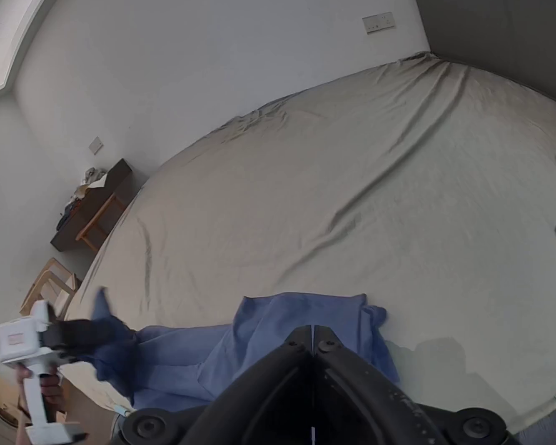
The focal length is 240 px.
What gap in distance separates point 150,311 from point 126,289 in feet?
0.68

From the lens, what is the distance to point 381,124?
0.55m

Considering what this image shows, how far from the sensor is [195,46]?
111.7 centimetres

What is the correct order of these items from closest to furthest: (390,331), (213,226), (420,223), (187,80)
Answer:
(390,331) < (420,223) < (213,226) < (187,80)

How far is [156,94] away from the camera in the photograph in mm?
1328

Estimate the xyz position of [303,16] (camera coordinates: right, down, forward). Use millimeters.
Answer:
(84, -1108, 959)

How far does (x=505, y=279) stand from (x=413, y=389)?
0.17 m

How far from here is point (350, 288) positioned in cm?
28.8

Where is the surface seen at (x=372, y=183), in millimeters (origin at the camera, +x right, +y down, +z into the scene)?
(170, -72, 401)

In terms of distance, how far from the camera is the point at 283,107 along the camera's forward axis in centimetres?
111.5

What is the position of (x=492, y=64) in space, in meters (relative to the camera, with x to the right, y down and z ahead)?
(0.740, -0.593, 0.474)

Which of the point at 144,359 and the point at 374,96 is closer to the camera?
the point at 144,359

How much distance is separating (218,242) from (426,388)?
45.7 cm

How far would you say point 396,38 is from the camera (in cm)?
94.1

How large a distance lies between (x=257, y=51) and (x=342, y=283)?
1.35 meters

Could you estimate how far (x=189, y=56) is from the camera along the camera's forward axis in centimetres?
115.9

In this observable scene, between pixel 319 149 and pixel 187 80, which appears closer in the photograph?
pixel 319 149

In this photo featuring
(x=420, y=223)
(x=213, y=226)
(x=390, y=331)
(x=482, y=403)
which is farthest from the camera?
(x=213, y=226)

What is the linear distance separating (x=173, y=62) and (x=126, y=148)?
2.620 feet

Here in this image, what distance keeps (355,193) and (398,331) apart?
0.26m

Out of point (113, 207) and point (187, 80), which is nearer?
point (187, 80)

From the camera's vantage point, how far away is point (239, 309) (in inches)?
11.54

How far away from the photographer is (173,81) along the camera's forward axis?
126.6 cm
